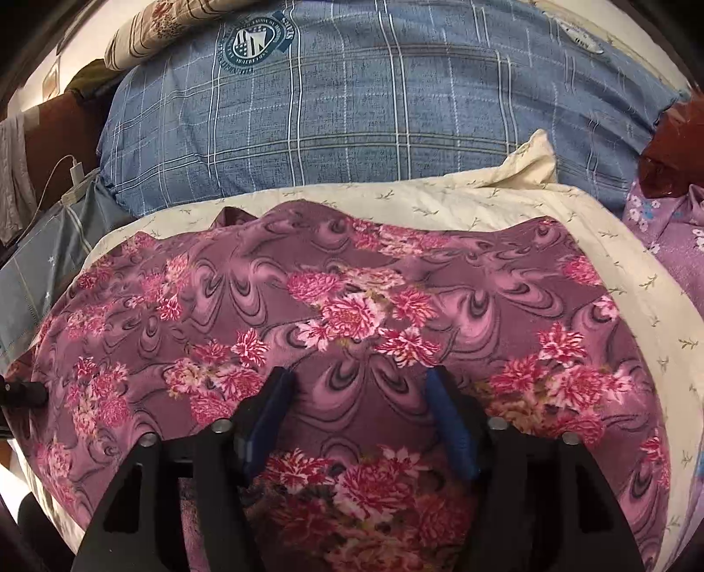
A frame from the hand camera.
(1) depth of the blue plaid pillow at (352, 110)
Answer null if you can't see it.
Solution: 31.1 cm
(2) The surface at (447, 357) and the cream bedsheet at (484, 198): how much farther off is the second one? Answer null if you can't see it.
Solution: 15.8 cm
